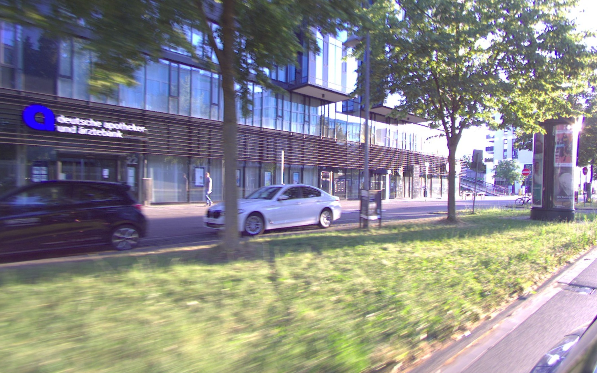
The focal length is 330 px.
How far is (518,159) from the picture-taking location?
66.2 metres

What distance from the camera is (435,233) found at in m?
10.0

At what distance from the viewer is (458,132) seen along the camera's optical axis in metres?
13.1

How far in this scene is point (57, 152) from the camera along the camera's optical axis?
15.3m

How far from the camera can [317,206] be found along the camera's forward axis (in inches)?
433

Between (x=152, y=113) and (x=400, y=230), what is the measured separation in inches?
569

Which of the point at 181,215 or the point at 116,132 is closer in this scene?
the point at 181,215

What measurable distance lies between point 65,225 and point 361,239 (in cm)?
644

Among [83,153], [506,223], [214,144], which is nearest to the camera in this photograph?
[506,223]

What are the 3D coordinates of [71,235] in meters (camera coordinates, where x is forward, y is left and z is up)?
(6.16, 4.29, -0.89)

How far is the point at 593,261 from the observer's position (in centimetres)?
706

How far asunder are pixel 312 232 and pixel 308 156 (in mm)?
17944

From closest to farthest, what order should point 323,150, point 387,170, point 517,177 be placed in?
point 323,150, point 387,170, point 517,177

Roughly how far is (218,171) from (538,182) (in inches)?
666

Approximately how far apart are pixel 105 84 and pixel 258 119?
1974 cm

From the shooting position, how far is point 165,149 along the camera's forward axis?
1873 cm

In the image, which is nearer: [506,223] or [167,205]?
[506,223]

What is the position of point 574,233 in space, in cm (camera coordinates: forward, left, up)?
(975, -786, -128)

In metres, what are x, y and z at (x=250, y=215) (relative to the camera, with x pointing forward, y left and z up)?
(9.16, 1.33, -0.76)

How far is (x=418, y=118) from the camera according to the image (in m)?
34.8

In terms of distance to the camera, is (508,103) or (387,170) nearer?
(508,103)

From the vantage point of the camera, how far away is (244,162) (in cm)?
2238

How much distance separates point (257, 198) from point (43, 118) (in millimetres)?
11499
